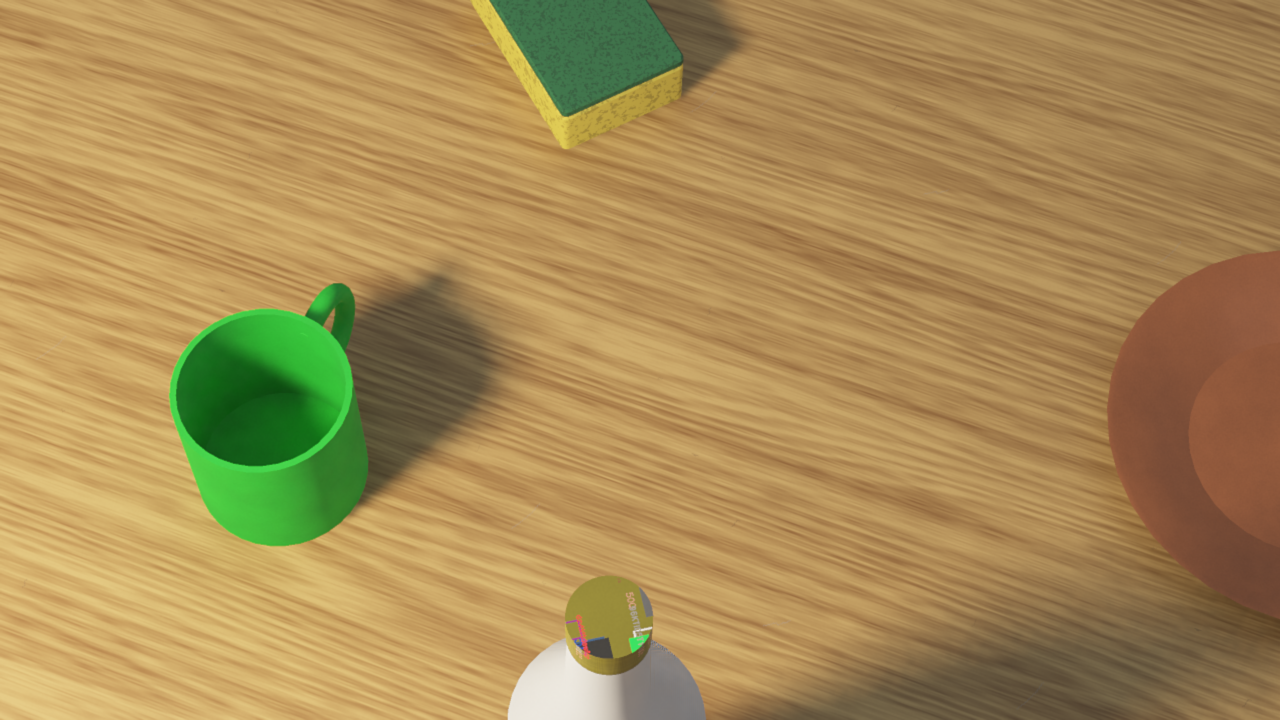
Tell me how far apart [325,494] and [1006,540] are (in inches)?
12.85

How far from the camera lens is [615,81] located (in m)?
1.22

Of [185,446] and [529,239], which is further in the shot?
[529,239]

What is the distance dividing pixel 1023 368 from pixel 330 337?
1.141ft

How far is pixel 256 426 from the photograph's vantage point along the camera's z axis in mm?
1165

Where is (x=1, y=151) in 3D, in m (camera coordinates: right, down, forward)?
(-0.331, -0.108, 1.237)

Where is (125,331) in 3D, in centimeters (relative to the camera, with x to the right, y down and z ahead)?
(-25.7, -1.4, 119.2)

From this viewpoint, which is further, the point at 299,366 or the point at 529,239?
the point at 529,239

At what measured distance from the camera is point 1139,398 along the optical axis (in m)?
1.17

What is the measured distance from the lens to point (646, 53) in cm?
122.7

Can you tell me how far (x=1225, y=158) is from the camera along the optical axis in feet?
4.10

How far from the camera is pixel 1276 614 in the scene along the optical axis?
1114mm

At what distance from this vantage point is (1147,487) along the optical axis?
114.6 cm

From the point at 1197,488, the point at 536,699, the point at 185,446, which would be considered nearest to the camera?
the point at 536,699

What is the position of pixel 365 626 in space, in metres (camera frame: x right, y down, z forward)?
(-0.129, 0.126, 1.124)

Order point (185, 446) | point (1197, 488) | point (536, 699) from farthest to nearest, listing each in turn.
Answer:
point (1197, 488) > point (185, 446) > point (536, 699)

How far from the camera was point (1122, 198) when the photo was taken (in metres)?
1.24

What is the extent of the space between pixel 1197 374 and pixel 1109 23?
21.5cm

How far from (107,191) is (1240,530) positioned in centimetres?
59.3

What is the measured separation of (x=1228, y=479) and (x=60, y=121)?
24.51 inches

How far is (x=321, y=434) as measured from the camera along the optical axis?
116.4cm

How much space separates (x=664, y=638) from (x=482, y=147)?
0.29 metres
